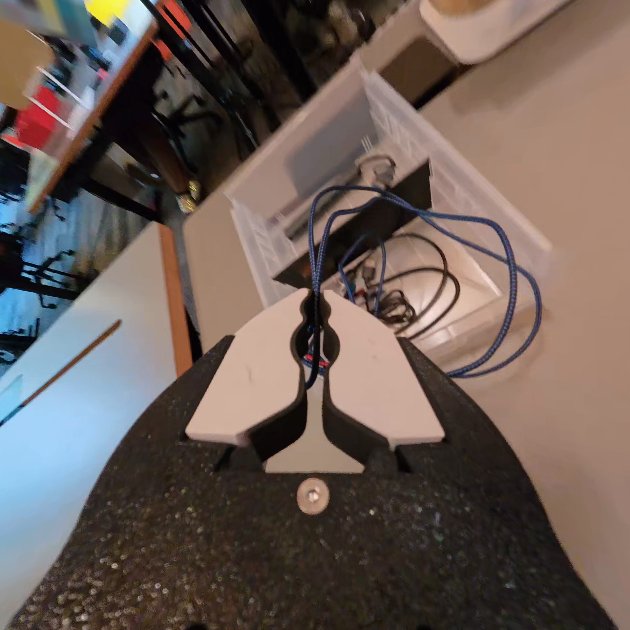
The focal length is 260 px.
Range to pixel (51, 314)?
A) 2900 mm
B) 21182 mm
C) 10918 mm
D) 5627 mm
A) 2900 mm
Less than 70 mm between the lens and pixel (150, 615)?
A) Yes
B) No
A) Yes
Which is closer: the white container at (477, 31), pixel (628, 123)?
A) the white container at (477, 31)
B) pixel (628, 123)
B) pixel (628, 123)
